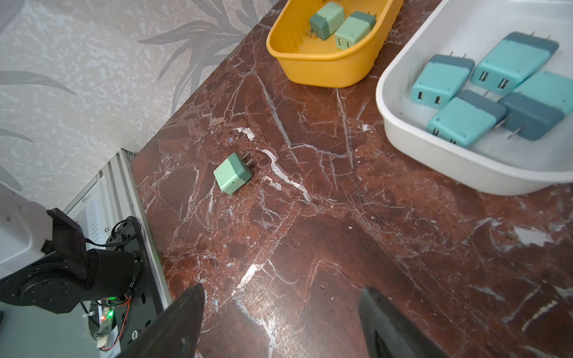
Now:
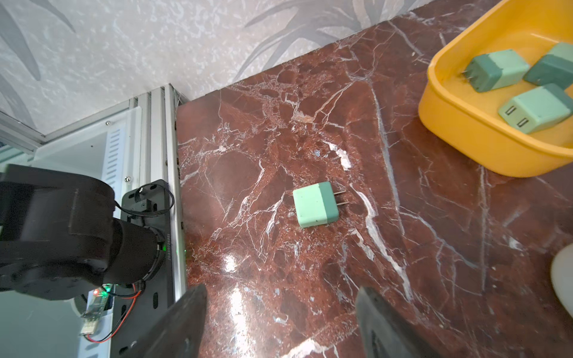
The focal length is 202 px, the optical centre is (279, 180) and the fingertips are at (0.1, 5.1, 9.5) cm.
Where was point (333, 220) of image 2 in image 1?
[247, 177]
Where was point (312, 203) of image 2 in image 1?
[226, 172]
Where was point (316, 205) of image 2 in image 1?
[228, 172]
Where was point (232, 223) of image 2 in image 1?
[185, 219]
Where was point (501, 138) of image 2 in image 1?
[331, 63]
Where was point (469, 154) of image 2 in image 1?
[321, 84]
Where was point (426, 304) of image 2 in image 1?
[320, 198]
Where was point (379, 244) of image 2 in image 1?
[283, 176]
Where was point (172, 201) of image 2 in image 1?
[140, 227]
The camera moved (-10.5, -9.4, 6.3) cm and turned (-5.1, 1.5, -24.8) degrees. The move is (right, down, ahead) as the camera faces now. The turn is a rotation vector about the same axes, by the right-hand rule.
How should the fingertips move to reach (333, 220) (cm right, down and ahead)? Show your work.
Same point in image 1: (247, 177)
Lens distortion: small
With the camera's turn undone = (247, 177) rotated by (5.1, -1.5, 24.8) degrees = (250, 145)
Parallax in x = 250 − 333 = -83 px
Pixels from centre = 250 − 279 = -29 px
Depth = (focal length × move right − pixels from centre × move ahead) / parallax = (202 × (-10.5) − (-29) × 6.3) / (-83) = (-2121 − (-182.7)) / (-83) = -1938.3 / (-83) = 23.4 cm
Right of the camera ≈ 6.2 cm
Down from the camera ≈ 4.3 cm
From the fingertips = (right, down, depth) − fingertips = (6.2, 4.3, 23.4) − (0.1, 5.1, 9.5) = (6.1, -0.8, 13.9) cm
If I closed now, would that point be between the fingertips? no
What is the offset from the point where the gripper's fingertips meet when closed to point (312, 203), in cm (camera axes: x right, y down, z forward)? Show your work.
Same point in image 1: (226, 172)
Lens distortion: small
With the camera's turn undone = (226, 172) rotated by (5.1, -1.5, 24.8) degrees = (232, 131)
Parallax in x = 232 − 312 = -80 px
Pixels from centre = 232 − 279 = -47 px
Depth = (focal length × move right − pixels from centre × move ahead) / parallax = (202 × (-10.5) − (-47) × 6.3) / (-80) = (-2121 − (-296.1)) / (-80) = -1824.9 / (-80) = 22.8 cm
Right of the camera ≈ 3.7 cm
Down from the camera ≈ 2.4 cm
From the fingertips = (right, down, depth) − fingertips = (3.7, 2.4, 22.8) − (0.1, 5.1, 9.5) = (3.6, -2.7, 13.3) cm
If I closed now, would that point be between the fingertips? no
